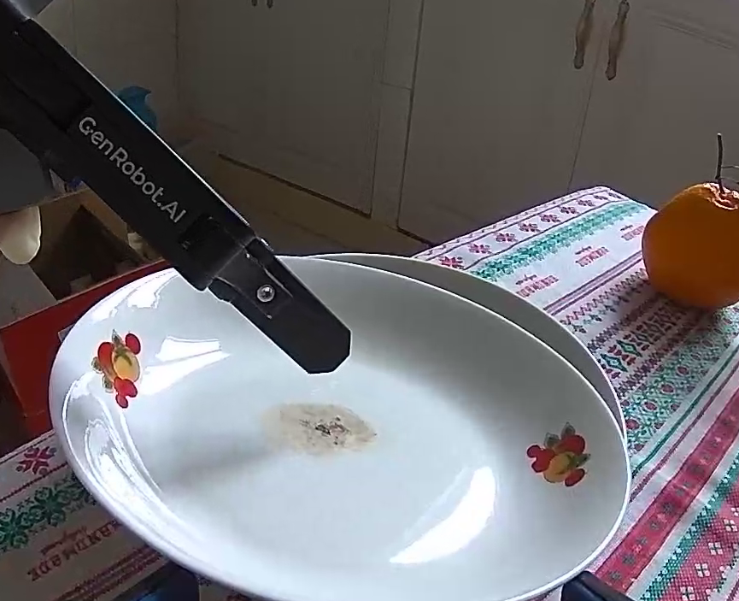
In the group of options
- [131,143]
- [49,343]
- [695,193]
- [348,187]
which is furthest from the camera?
[348,187]

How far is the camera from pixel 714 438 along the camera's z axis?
27.4 cm

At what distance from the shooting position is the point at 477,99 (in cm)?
118.5

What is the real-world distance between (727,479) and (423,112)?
3.712ft

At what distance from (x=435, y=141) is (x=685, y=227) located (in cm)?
98.2

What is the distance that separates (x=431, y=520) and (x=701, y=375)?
0.225m

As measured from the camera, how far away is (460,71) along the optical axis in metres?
1.186

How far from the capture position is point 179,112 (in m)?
1.817

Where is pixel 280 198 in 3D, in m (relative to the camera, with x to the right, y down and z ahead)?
(-0.233, -0.274, 1.673)

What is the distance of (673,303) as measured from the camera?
1.238 ft

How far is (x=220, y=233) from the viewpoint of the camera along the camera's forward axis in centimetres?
14.5

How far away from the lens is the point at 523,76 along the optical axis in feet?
3.608

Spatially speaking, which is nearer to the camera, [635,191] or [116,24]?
[635,191]

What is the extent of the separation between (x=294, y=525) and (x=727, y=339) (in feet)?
1.028

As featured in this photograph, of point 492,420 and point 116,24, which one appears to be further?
point 116,24

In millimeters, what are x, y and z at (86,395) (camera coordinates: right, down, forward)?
(-75, 23, 156)

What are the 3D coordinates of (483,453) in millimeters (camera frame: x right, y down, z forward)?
(36, 47, 191)

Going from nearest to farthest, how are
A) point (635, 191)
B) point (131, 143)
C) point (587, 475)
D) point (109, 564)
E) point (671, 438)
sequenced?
point (131, 143) → point (587, 475) → point (109, 564) → point (671, 438) → point (635, 191)

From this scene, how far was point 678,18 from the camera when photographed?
864 millimetres

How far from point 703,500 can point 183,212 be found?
236 millimetres

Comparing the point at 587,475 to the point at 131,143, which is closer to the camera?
the point at 131,143

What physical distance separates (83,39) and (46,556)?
167.2cm

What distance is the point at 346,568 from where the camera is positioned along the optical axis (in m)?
0.148
